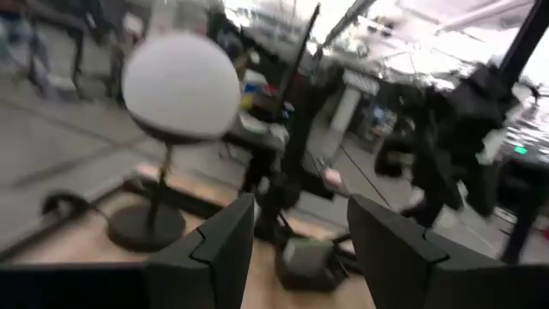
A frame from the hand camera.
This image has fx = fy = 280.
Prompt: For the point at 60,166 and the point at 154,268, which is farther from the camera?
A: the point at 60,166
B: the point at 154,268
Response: A

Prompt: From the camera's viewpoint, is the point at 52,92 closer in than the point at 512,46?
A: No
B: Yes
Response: A

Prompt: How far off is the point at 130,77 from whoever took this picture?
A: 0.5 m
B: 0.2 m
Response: A

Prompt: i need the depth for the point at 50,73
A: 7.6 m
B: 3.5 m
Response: B

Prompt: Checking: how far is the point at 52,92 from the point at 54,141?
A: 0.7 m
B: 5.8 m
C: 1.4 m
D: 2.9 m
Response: C

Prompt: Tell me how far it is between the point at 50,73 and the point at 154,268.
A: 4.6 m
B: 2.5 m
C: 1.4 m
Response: A

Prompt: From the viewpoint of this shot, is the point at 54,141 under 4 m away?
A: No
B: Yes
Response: B

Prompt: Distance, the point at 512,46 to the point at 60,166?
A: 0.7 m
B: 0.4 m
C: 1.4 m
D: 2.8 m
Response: D

